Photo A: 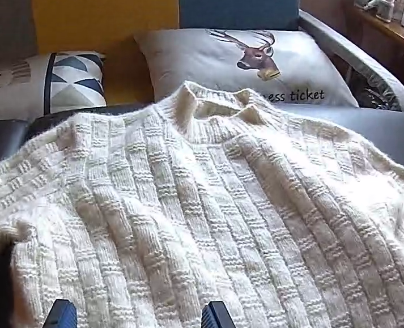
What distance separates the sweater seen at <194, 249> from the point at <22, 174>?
Somewhere around 0.183 m.

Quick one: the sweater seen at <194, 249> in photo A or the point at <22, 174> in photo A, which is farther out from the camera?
The point at <22, 174> in photo A, it's more distant.

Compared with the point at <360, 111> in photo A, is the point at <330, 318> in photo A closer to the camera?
yes

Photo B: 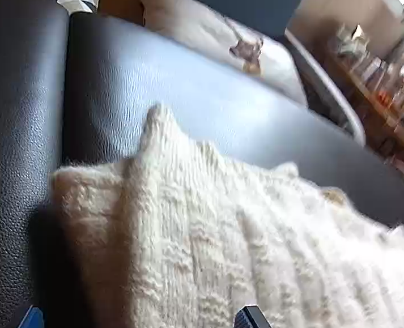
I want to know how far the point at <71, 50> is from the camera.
About 0.303 m from the camera.

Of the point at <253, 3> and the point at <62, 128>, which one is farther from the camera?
the point at <253, 3>

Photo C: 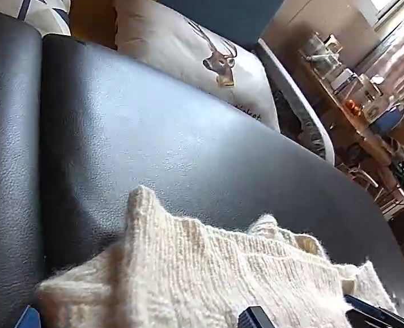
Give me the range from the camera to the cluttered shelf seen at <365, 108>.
1.581 m, roughly.

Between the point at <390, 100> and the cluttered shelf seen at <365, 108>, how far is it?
0.145 m or so.

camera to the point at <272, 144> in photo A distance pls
Looks like 0.356 m.

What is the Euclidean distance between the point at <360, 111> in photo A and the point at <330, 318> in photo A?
Roughly 0.404 m in a straight line.

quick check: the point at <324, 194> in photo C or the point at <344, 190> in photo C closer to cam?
That would be the point at <324, 194> in photo C.

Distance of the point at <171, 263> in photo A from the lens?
0.237 m.

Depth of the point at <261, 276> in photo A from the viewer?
That's 0.248 m.

